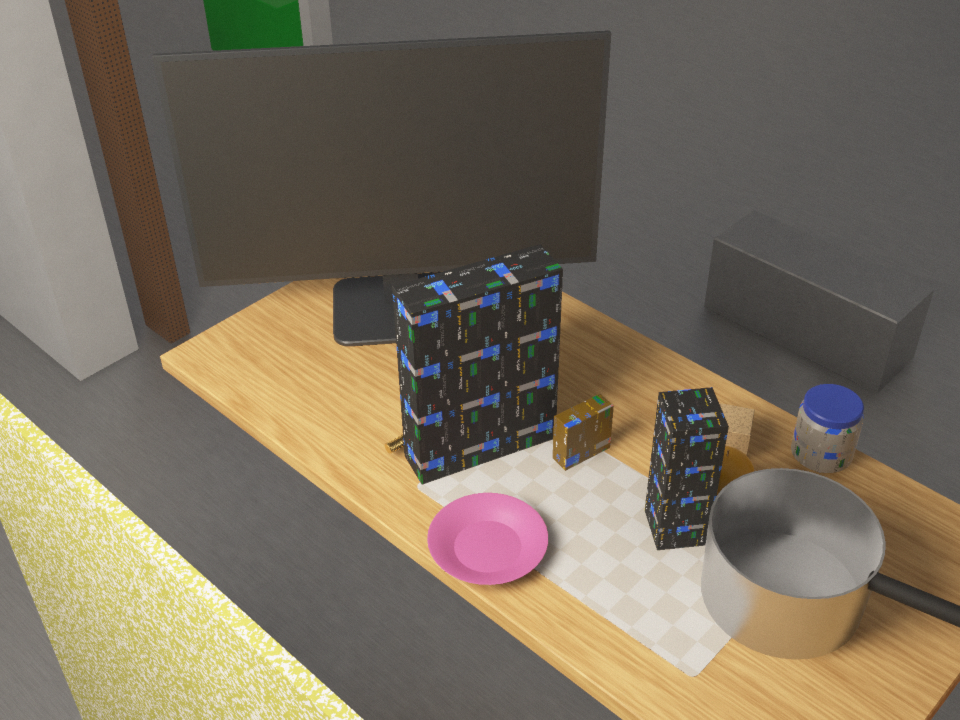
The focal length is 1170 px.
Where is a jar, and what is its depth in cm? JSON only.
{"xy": [828, 428], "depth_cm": 153.0}
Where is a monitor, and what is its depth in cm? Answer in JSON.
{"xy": [386, 160], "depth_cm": 168.3}
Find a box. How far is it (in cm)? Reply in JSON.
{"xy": [684, 466], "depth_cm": 138.4}
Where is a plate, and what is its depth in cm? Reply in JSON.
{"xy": [487, 538], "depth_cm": 149.2}
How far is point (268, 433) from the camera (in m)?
1.652
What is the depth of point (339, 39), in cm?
464.4
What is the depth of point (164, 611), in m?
1.320
